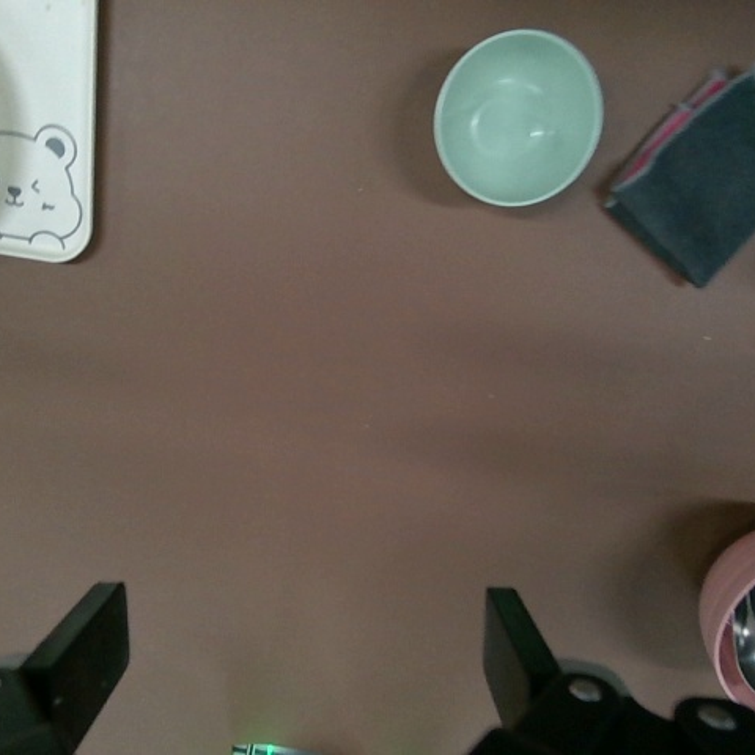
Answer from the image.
**Question:** Is a green bowl visible?
**Answer:** yes

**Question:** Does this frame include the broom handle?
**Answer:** no

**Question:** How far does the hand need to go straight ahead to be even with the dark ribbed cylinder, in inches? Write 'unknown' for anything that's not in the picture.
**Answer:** unknown

